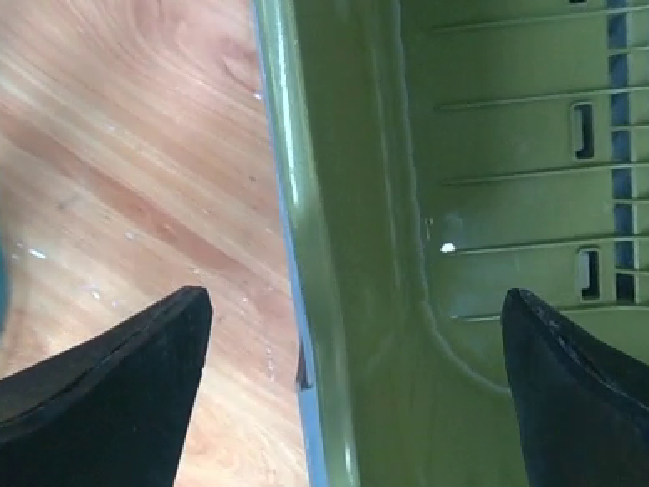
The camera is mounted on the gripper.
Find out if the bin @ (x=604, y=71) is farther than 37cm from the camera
no

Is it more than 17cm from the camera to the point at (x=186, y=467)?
yes

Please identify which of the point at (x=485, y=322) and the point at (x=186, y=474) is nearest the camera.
the point at (x=485, y=322)

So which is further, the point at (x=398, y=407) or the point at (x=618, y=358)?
the point at (x=398, y=407)

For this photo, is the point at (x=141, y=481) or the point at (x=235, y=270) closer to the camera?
the point at (x=141, y=481)

